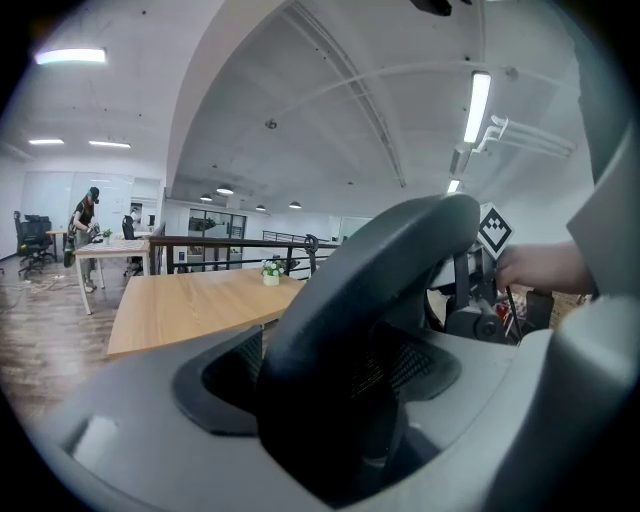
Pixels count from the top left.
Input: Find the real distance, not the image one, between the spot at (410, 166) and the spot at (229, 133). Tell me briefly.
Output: I get 4.79 meters.
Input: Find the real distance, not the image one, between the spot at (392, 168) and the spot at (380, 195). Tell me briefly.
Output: I get 1.48 meters.
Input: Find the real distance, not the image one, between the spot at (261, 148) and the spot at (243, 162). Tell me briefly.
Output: I get 1.10 meters.
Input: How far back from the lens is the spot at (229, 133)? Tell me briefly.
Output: I'd say 2.73 meters.
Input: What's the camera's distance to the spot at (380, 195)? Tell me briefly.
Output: Roughly 5.11 meters from the viewpoint.
